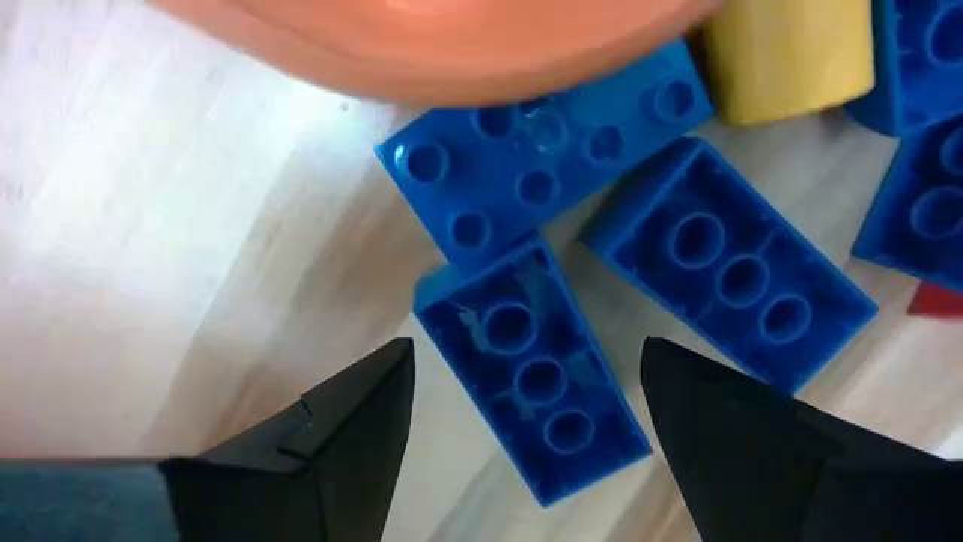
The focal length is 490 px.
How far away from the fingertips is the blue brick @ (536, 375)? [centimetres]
About 0.5 centimetres.

